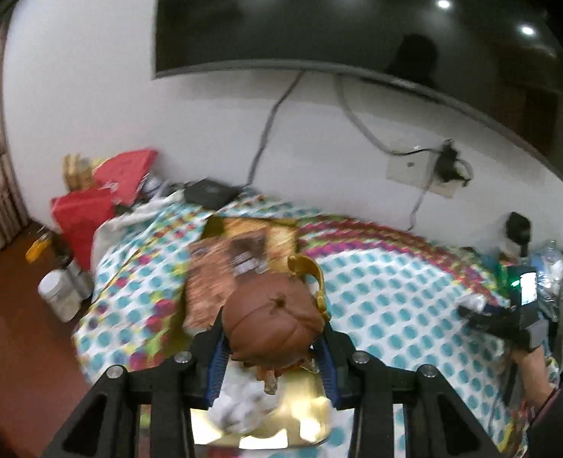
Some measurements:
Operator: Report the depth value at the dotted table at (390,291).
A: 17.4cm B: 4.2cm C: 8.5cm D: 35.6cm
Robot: D
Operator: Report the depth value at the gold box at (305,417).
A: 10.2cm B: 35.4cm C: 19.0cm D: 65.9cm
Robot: C
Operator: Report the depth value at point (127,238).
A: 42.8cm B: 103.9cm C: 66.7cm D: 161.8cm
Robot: A
